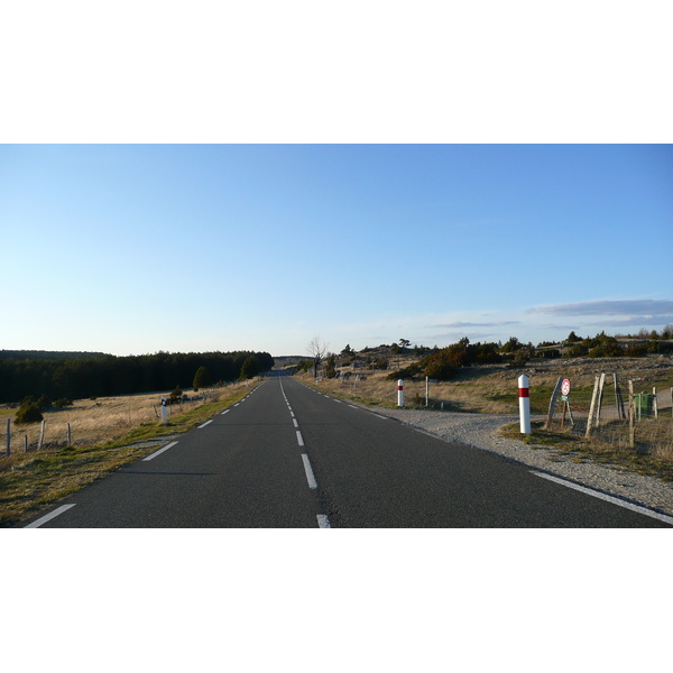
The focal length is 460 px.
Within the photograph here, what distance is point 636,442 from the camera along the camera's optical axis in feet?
28.8

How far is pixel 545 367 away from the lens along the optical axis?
120 feet

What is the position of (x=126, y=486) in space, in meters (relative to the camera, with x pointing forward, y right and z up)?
(6.49, -2.97, -2.12)

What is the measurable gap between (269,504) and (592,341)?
163 ft

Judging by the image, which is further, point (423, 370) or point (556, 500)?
point (423, 370)

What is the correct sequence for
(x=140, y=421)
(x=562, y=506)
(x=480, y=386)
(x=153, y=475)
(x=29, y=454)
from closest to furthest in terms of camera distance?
(x=562, y=506)
(x=153, y=475)
(x=29, y=454)
(x=140, y=421)
(x=480, y=386)

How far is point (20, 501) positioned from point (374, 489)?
14.8ft

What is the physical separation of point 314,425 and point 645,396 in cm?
1021

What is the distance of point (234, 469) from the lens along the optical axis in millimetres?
7363

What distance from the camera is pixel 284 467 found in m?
7.47

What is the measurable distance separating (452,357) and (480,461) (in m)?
37.2

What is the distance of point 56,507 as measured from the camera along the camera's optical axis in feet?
18.1

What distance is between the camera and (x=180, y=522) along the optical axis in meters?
4.60

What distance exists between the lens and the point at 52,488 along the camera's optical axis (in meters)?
6.64

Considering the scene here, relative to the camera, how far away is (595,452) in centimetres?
755

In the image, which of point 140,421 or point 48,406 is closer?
point 140,421

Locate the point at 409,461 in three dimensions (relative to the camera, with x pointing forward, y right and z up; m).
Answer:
(7.53, 1.20, -2.05)

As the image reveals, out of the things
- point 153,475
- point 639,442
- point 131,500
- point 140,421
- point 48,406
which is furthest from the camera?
point 48,406

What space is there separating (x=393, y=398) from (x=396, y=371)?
57.8 feet

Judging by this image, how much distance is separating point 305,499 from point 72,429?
23.6 meters

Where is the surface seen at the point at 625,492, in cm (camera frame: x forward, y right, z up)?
(518, 326, -176)

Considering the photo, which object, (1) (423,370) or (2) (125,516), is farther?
(1) (423,370)

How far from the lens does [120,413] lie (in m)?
30.4
